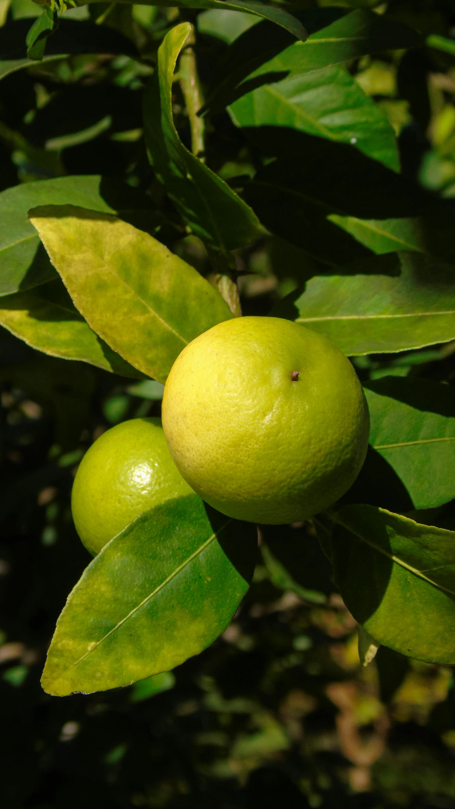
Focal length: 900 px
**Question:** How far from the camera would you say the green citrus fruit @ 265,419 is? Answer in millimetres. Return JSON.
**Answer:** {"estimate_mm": 264}

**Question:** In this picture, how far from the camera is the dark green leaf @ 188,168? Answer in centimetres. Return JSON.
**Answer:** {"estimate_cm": 30.4}

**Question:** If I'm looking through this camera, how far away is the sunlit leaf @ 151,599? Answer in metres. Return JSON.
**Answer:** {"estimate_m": 0.287}

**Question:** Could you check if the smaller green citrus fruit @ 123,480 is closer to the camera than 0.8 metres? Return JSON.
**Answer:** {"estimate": true}

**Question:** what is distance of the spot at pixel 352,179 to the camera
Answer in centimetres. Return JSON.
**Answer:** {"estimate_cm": 36.4}

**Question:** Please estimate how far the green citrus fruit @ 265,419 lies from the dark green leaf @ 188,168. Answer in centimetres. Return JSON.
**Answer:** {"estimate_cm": 9.6}

